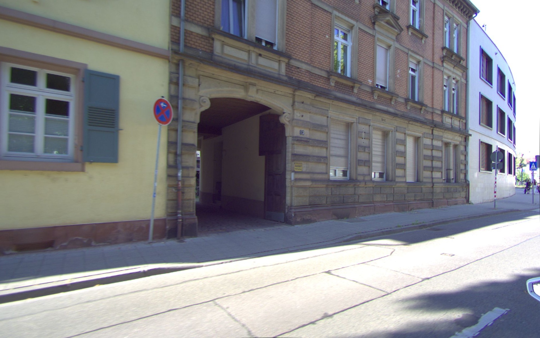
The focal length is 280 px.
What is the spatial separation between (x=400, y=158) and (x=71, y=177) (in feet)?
40.8

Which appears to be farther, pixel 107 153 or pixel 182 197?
pixel 182 197

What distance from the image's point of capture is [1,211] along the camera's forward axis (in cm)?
504

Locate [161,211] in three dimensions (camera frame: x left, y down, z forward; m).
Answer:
(2.63, 0.93, 6.60)

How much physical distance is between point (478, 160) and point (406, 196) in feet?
33.4

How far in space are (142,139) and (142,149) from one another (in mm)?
225

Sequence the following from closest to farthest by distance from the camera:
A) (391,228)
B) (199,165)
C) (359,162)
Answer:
(391,228), (359,162), (199,165)

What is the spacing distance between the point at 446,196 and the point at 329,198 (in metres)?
9.55

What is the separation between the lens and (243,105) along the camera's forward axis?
9.96 metres

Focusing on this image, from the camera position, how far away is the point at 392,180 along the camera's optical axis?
12.3 meters

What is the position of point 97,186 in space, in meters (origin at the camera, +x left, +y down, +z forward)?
(3.71, 0.30, 5.88)

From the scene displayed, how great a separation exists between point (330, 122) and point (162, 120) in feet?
20.5

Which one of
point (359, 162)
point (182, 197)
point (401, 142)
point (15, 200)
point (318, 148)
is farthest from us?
point (401, 142)

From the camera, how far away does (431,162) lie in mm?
14616

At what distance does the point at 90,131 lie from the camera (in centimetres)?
579

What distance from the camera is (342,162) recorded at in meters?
10.8

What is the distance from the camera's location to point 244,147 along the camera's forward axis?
1172 cm

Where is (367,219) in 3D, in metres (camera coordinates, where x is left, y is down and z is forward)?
(-3.31, 1.62, 9.63)

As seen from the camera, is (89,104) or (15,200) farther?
(89,104)

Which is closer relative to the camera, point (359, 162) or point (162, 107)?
point (162, 107)

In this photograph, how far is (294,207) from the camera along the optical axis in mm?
8869

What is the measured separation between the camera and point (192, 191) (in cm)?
706

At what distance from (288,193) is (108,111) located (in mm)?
5386
